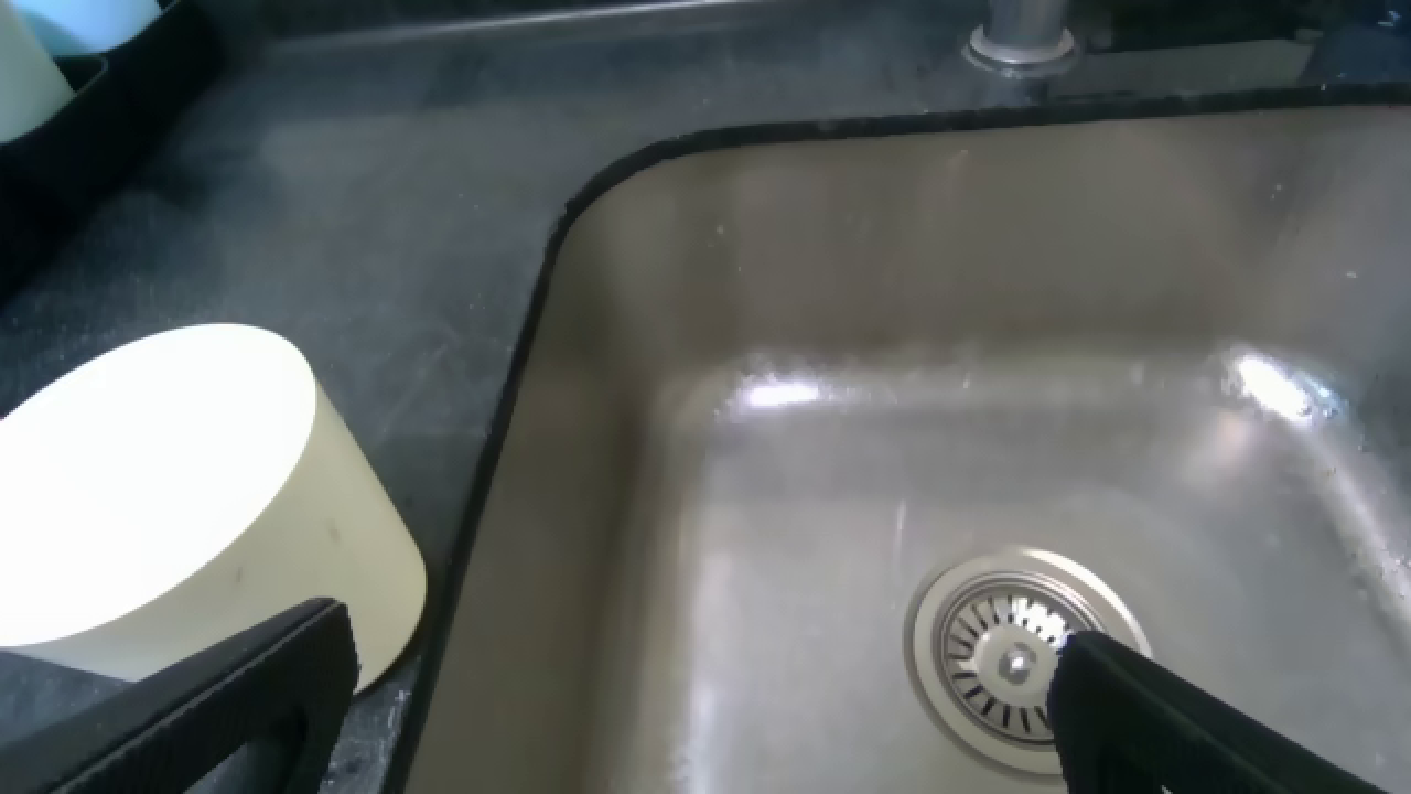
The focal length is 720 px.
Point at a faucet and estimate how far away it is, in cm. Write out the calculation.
Position in the image: (1021, 40)
Edge pixels: (971, 35), (1072, 35)
Span in pixels = 1072 - 971 = 101 px
Actual span ≈ 4.9 cm
Depth = focal length × actual span / span in pixels = 720 × 4.9 / 101 = 34.9 cm
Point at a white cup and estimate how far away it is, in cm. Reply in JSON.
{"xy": [199, 510], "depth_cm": 13.9}
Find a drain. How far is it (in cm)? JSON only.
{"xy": [1006, 605], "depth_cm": 38.6}
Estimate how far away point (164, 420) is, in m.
0.157
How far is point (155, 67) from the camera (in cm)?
41.3
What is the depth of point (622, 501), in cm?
40.1
